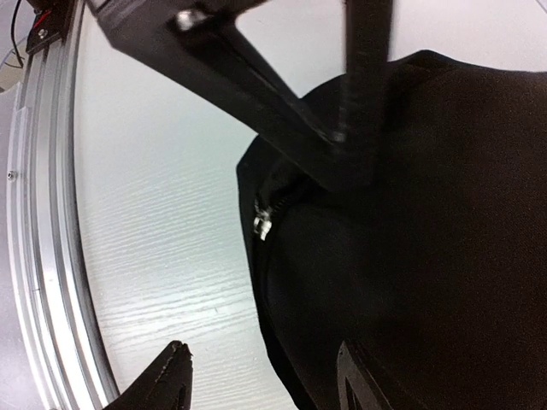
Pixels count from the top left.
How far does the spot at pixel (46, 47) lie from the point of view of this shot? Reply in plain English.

10.6 inches.

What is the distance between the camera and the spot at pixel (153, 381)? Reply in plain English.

Close to 2.6 inches.

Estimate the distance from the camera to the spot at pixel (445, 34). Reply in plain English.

That's 9.8 inches.

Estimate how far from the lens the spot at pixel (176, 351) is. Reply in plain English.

It's roughly 3.3 inches from the lens.

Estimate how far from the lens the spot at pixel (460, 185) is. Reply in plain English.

5.6 inches, roughly.

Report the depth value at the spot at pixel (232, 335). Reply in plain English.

It's about 8.0 inches away.

